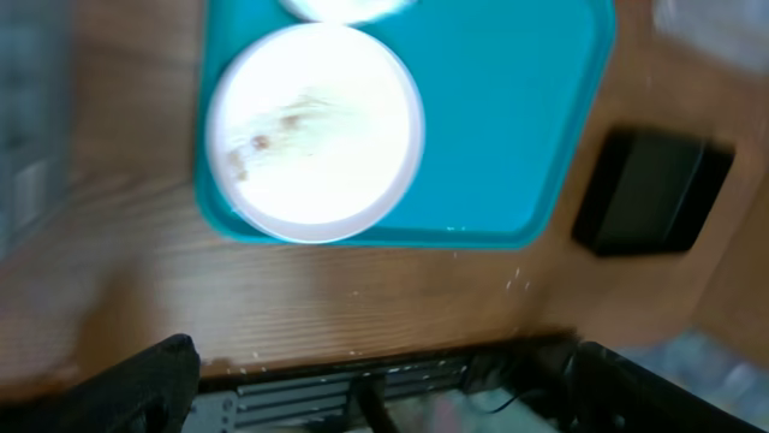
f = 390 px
How far left/right must the TCP travel to sit in line with the white plate at (325, 203)?
5.7 cm left
would 11 cm of forward travel leave the gripper short of the white plate at (325, 203)
True or false?
true
